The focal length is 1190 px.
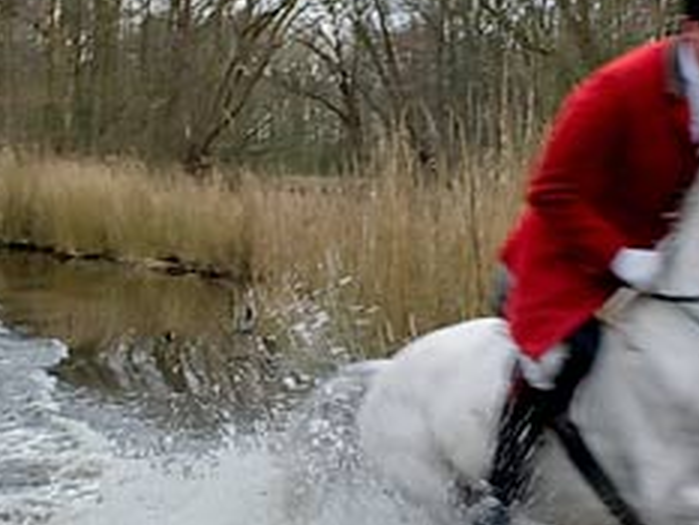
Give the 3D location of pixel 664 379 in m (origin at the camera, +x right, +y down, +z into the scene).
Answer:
(0.87, 0.32, 3.22)

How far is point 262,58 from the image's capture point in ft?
84.4

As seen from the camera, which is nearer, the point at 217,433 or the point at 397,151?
the point at 217,433

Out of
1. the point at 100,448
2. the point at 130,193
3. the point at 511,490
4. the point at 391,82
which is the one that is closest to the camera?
the point at 511,490

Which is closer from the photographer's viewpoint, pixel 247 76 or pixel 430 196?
pixel 430 196

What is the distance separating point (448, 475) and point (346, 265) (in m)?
5.81

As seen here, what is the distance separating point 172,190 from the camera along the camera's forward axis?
59.5 feet

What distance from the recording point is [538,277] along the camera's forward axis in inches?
143

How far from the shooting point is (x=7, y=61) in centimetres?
3096

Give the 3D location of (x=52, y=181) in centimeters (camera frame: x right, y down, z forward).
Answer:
(-478, -130, 1986)

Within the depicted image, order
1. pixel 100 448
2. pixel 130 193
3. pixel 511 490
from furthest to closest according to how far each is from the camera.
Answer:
pixel 130 193, pixel 100 448, pixel 511 490

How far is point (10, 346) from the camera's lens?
11.2 metres

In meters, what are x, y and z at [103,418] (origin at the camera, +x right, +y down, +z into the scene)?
(-1.70, 1.09, 8.45)

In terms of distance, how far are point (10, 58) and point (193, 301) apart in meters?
18.3

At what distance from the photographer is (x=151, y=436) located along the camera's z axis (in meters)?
7.96

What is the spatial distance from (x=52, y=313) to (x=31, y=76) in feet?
58.8

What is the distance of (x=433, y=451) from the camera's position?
415 centimetres

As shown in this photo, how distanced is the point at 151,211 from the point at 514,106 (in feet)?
32.0

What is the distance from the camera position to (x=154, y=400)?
9187 millimetres

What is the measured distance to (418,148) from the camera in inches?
395

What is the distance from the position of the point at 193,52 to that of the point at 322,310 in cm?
1735

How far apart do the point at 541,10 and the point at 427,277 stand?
32.5 ft

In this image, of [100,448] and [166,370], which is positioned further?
[166,370]
